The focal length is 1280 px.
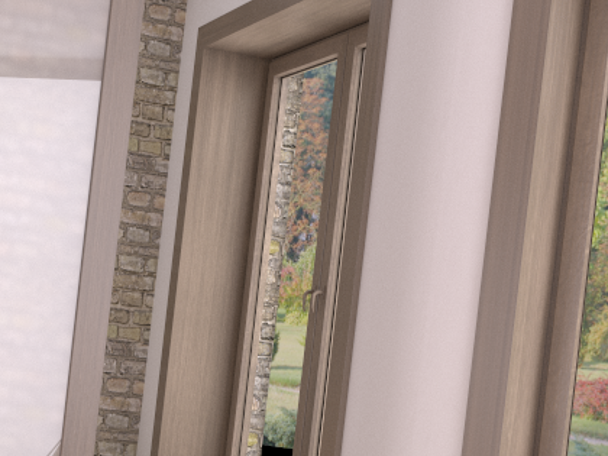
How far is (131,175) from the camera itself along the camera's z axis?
6808mm

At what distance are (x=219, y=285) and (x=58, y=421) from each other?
9.24 ft

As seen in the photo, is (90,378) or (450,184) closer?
(90,378)

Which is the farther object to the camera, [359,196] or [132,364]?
[132,364]

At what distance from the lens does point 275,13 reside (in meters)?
5.74

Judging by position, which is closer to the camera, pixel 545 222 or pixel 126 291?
pixel 545 222

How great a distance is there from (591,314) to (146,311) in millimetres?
3007

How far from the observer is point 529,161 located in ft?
13.6

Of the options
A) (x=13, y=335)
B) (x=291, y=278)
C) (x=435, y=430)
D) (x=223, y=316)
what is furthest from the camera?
(x=223, y=316)

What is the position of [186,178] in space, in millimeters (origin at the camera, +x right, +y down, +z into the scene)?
(-598, -250, 6523)

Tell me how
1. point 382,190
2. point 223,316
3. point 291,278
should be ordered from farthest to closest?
point 223,316
point 291,278
point 382,190

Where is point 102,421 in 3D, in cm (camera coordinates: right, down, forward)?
(-107, 103, 670)

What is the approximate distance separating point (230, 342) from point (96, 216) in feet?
9.28

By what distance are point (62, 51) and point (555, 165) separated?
1.67 meters

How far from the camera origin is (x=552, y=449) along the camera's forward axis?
438cm

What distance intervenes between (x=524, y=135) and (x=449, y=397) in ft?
2.82

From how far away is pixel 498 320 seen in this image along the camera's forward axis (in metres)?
4.13

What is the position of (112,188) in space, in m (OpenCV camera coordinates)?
(-0.57, -0.12, 3.83)

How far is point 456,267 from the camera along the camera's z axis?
167 inches

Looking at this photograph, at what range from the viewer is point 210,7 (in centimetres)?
661

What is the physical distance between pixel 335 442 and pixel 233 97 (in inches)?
96.9

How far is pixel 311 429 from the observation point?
5.63m

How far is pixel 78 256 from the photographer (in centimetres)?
379
